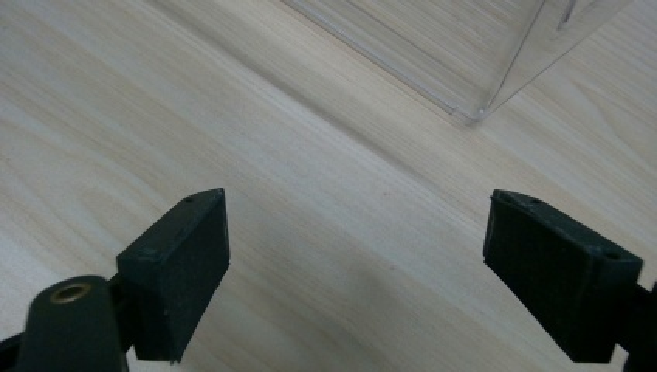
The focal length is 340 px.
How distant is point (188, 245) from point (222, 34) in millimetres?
117

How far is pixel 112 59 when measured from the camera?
0.137 m

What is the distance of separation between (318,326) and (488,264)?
0.203ft

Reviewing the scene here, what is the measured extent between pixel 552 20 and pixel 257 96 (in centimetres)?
18.7

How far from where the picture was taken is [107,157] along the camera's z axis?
0.408ft

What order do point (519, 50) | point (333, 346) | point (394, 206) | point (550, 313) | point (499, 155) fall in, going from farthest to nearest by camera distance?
point (519, 50), point (499, 155), point (394, 206), point (333, 346), point (550, 313)

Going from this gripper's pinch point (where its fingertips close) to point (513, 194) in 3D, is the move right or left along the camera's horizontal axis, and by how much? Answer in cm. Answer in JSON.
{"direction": "right", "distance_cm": 4.1}

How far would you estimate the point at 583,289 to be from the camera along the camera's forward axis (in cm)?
6.5

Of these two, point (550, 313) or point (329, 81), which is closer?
point (550, 313)

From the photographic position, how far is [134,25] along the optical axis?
0.144 metres

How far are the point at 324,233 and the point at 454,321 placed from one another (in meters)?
0.062

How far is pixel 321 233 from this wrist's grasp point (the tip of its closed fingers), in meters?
0.025

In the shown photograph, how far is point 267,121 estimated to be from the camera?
143 mm

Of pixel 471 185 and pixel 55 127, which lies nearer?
pixel 55 127

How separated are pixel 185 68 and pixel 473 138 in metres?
0.135

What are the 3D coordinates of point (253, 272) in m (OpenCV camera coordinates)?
(-0.027, 0.031, 0.122)

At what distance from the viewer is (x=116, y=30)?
142 mm

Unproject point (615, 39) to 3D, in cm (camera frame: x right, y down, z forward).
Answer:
(18.2, -9.2, 21.2)

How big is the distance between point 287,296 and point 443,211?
0.075 meters

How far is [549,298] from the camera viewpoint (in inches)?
2.92

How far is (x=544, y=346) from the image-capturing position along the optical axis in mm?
136

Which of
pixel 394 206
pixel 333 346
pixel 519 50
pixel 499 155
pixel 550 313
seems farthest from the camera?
pixel 519 50

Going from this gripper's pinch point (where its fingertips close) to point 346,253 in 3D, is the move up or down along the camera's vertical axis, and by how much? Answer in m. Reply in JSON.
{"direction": "down", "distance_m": 0.020}

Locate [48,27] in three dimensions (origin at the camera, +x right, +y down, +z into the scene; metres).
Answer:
(-0.113, -0.064, 0.136)

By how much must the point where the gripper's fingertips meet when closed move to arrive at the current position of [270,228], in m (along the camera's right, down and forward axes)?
(-0.031, 0.010, 0.016)

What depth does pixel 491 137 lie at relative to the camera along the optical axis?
0.165m
